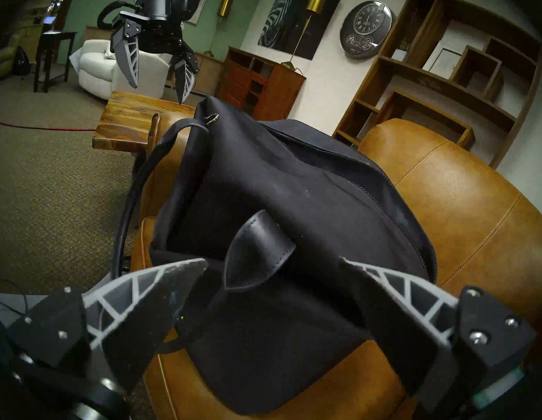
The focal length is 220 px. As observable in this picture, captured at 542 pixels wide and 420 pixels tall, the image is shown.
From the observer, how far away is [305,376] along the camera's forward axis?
20.3 cm

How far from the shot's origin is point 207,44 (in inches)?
134.38

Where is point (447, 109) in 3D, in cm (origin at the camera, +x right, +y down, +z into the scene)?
(127.5, -71.4, 131.6)

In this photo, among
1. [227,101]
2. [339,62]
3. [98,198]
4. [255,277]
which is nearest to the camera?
[255,277]

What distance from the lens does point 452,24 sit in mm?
1119

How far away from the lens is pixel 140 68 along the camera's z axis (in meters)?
1.837

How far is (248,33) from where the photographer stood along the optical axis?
352.3cm

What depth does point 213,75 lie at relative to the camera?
11.203 feet

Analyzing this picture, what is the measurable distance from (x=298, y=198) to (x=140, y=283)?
12.6cm

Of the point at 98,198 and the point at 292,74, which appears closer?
the point at 98,198

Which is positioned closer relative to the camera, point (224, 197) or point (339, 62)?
point (224, 197)

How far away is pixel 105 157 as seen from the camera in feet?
4.187

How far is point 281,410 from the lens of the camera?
0.241 metres

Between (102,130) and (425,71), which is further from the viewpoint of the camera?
(425,71)

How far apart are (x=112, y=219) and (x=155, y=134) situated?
2.525ft

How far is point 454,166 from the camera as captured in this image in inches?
21.87

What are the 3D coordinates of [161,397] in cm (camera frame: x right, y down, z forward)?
(-14.5, 24.9, 23.6)

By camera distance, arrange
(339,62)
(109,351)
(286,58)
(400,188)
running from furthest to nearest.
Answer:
(286,58) > (339,62) > (400,188) > (109,351)

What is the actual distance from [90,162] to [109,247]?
70.9 cm

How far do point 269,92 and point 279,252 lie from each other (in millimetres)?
2621

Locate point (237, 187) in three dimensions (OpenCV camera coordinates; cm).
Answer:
(-2.8, -1.9, 18.1)

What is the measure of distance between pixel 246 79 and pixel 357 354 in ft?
10.247

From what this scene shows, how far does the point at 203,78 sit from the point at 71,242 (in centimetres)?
352.8
